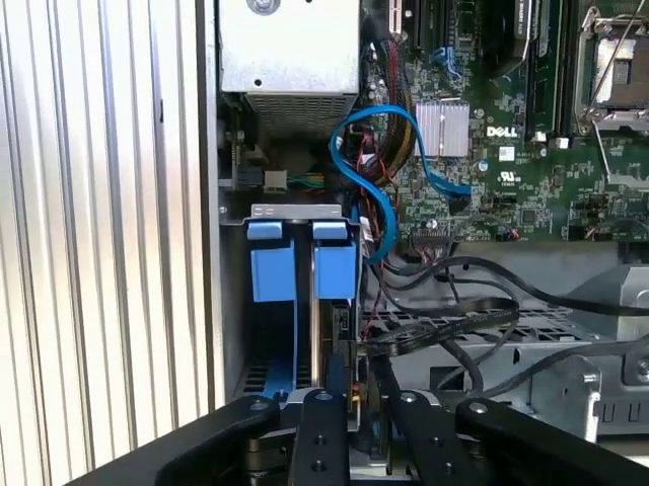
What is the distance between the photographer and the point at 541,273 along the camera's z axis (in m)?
0.365

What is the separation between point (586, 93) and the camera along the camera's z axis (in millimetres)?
334

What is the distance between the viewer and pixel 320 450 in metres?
0.083

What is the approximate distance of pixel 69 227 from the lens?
0.339 m

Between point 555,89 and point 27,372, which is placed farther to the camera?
point 27,372

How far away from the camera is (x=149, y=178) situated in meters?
0.341

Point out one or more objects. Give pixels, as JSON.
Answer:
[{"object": "black disk wire", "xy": [448, 329]}, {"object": "blue cable", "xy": [366, 183]}]

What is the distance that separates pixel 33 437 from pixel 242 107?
361 mm

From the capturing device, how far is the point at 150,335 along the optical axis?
1.164ft

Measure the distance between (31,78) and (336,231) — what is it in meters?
0.305

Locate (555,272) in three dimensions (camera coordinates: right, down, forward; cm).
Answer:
(21.2, 2.2, 36.5)

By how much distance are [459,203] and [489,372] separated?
139mm

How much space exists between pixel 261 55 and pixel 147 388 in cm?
30.9

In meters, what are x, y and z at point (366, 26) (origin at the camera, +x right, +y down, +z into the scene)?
(0.028, -0.147, 0.265)

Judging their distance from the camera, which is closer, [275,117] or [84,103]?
[275,117]

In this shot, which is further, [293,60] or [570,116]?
[570,116]

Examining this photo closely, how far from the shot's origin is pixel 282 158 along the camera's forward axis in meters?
0.320

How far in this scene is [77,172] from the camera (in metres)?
0.334
